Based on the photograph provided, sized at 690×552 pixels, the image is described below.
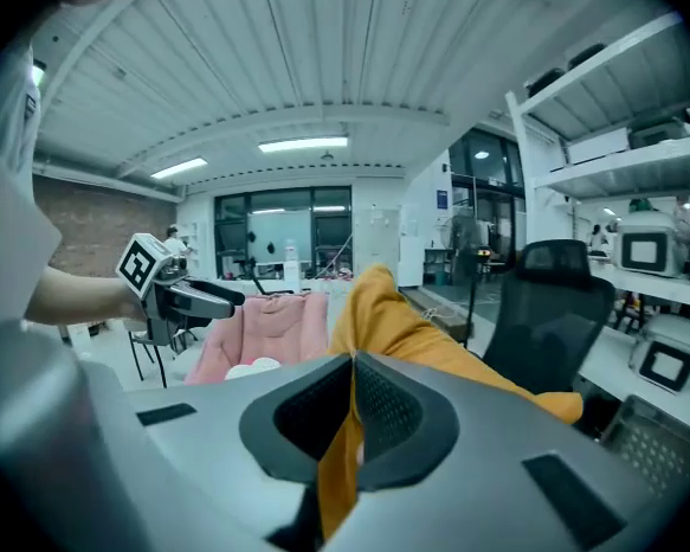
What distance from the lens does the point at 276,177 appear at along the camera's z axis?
3.530m

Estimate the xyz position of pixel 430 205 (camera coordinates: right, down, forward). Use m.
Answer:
(1.939, -1.609, 3.669)

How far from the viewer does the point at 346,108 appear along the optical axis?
64.84 inches

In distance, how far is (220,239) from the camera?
4.066 meters

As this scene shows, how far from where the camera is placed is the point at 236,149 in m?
2.428

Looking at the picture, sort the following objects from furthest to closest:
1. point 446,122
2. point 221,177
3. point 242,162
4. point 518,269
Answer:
point 221,177 > point 242,162 > point 446,122 > point 518,269

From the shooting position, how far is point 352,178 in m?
3.573

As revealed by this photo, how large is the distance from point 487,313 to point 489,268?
2482 millimetres

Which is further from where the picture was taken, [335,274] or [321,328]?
[335,274]

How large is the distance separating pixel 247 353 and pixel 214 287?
2.517 ft

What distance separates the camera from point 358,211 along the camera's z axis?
3.300 metres

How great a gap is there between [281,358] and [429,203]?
414.5 centimetres

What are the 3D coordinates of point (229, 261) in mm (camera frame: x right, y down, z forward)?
(-3007, -362, 4238)

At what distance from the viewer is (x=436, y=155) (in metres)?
2.359

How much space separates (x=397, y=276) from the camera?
349.0cm

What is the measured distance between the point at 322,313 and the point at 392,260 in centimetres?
279.7

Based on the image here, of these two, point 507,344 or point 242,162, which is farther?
point 242,162
